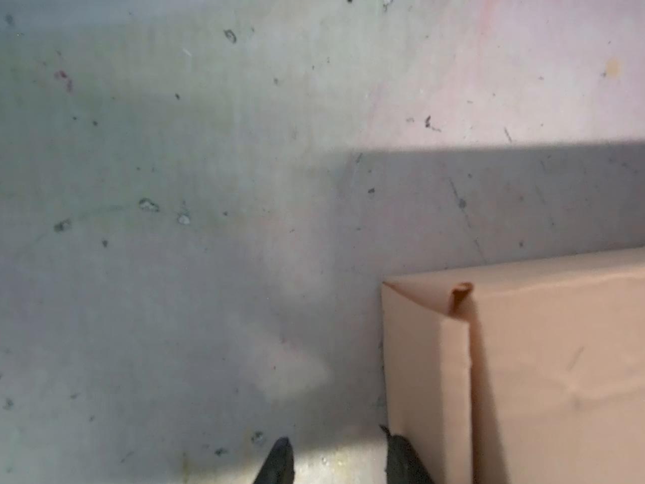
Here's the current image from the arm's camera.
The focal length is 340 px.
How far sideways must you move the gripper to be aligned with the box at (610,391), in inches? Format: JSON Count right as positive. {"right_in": 2.6}
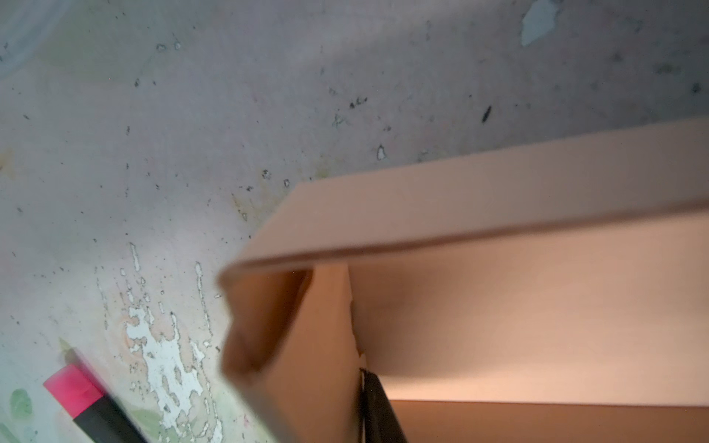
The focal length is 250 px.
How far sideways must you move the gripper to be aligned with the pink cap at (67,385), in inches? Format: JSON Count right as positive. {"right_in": -7.7}
